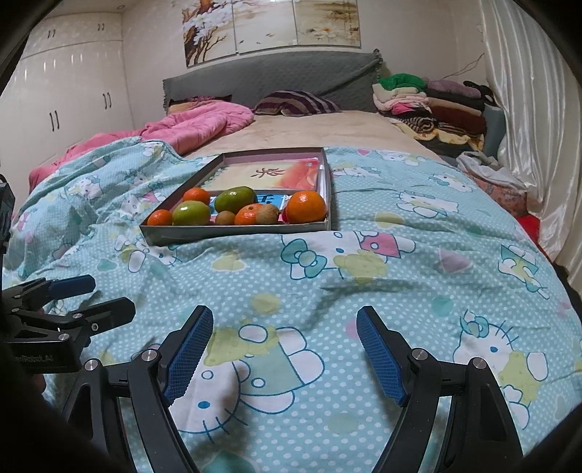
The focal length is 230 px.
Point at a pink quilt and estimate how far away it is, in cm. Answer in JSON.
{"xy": [186, 130], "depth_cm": 67.1}
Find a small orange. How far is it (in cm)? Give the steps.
Position in the image: (306, 206)
Endpoints: (285, 207), (326, 207)
Size in pixels = 326 - 285 = 41 px
Real size: about 3.8 cm
Depth = focal length * real size / size in pixels = 230 * 3.8 / 41 = 21.3 cm
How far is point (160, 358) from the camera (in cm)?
6.8
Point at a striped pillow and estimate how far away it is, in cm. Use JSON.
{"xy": [286, 102], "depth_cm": 131.1}
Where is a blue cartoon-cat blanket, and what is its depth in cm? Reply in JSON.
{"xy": [283, 391], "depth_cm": 11.6}
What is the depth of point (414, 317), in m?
0.142
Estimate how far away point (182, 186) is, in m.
0.326
